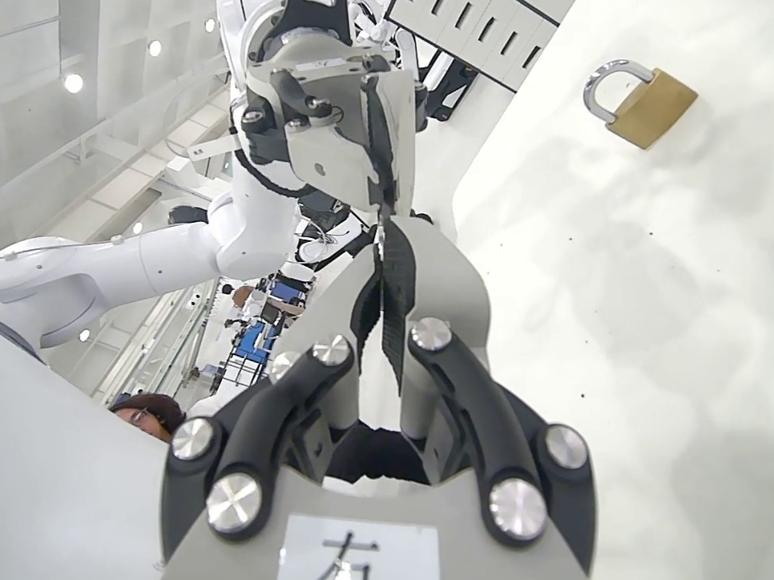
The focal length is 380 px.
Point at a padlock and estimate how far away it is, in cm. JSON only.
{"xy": [661, 100], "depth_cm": 22.8}
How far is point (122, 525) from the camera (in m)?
0.316
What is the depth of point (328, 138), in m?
0.147
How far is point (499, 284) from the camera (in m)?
0.359
